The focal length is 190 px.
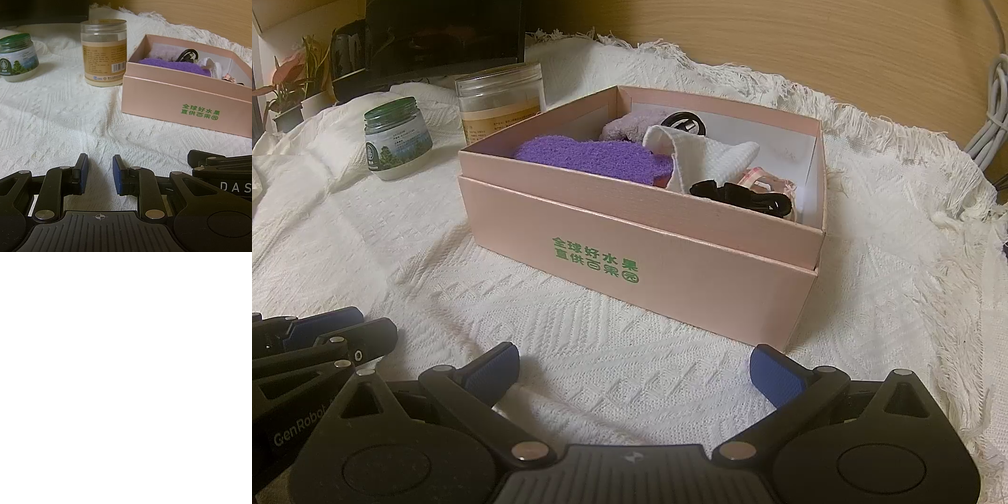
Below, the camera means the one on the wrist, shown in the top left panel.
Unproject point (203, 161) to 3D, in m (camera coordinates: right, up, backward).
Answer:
(0.067, -0.031, -0.146)

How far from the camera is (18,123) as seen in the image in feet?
0.667

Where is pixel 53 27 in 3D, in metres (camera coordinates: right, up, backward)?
(-0.198, 0.279, -0.443)

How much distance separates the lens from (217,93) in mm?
190

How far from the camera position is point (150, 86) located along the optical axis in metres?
0.204

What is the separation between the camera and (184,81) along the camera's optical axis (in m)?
0.193

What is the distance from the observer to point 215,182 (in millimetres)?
104

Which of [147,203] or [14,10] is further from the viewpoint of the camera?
[14,10]

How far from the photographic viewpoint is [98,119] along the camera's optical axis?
213mm

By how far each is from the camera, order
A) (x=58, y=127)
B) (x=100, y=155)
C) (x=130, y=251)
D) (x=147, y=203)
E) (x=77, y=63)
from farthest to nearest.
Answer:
(x=77, y=63) → (x=58, y=127) → (x=100, y=155) → (x=147, y=203) → (x=130, y=251)

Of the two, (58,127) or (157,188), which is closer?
(157,188)

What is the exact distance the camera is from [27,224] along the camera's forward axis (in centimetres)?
5.1

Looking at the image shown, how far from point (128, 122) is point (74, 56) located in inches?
10.30

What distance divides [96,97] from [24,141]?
0.121m

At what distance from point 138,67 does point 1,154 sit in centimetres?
17.6

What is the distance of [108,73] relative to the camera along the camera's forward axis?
27.7 cm

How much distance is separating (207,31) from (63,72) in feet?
1.152

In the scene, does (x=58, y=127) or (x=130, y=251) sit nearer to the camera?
(x=130, y=251)

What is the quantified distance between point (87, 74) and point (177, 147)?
0.183 metres

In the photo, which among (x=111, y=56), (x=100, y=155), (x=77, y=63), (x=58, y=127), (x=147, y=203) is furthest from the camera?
(x=77, y=63)

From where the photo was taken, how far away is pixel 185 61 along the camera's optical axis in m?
0.301

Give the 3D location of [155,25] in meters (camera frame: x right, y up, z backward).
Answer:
(0.073, 0.225, -0.377)

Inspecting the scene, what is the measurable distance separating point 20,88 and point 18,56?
58 mm
